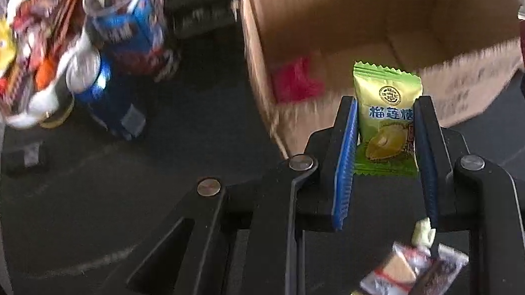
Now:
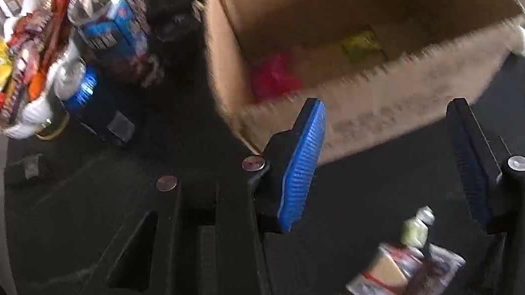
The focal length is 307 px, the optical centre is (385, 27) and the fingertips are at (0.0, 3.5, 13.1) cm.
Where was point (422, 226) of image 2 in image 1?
[431, 227]
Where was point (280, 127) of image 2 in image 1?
[317, 126]
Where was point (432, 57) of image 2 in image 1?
[460, 66]
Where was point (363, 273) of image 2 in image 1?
[376, 271]
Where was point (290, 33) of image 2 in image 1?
[313, 37]
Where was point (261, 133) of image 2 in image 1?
[297, 131]
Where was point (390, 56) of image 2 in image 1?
[405, 64]
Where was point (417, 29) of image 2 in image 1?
[431, 40]
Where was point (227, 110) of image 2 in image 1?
[265, 107]
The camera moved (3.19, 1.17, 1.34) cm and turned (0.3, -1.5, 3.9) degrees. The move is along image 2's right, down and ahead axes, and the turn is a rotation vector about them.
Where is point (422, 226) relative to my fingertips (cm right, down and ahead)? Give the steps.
In image 1: (431, 227)
Lens distortion: too large to triangulate
Estimated depth ≈ 23.7 cm
Right of the camera ≈ 3.4 cm
Down from the camera ≈ 18.2 cm
Offset = (right, down, depth) - fingertips = (3.4, 18.2, 23.7) - (0.0, 3.5, 13.1) = (3.4, 14.7, 10.6) cm
Is that point where the fingertips would close? no
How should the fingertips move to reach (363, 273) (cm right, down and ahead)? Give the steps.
In image 1: (376, 271)
Lens distortion: too large to triangulate
Estimated depth ≈ 20.6 cm
Right of the camera ≈ -1.9 cm
Down from the camera ≈ 21.7 cm
Offset = (right, down, depth) - fingertips = (-1.9, 21.7, 20.6) - (0.0, 3.5, 13.1) = (-1.9, 18.2, 7.5) cm
Is that point where the fingertips would close? no
